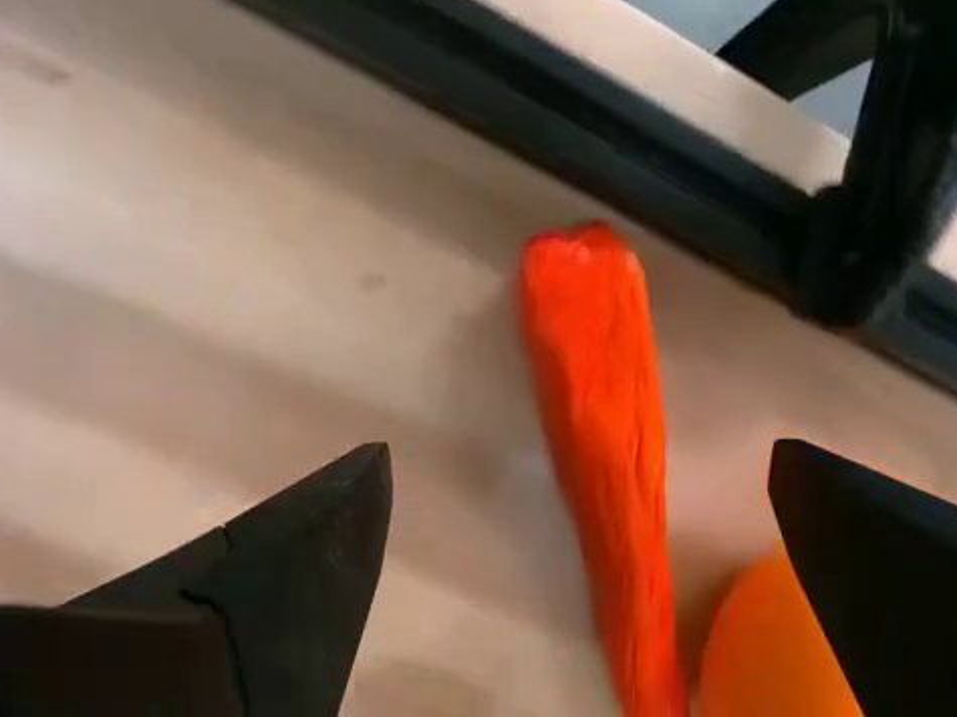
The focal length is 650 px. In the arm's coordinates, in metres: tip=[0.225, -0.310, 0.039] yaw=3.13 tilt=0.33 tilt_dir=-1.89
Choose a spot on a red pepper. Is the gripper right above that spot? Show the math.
Red pepper: pixel (601, 460)
Where the gripper would land: (562, 432)
Offset right in the picture ≈ 0.009 m
Offset up in the picture ≈ -0.006 m
Picture right, in the arm's axes = (cos(yaw), sin(yaw)) = (cos(3.13), sin(3.13)) = (-1.000, 0.012)
Picture up, in the arm's axes = (-sin(yaw), cos(yaw)) = (-0.012, -1.000)
Move = offset right · picture right + offset up · picture up = 0.009 · (-1.000, 0.012) + (-0.006) · (-0.012, -1.000) = (-0.009, 0.006) m
New position = tip + move = (0.225, -0.310) + (-0.009, 0.006) = (0.216, -0.304) m
Distance to move = √((-0.009)² + 0.006²) = 0.011 m
Lined up (within 0.02 m)? 0.011 < 0.02, so yes
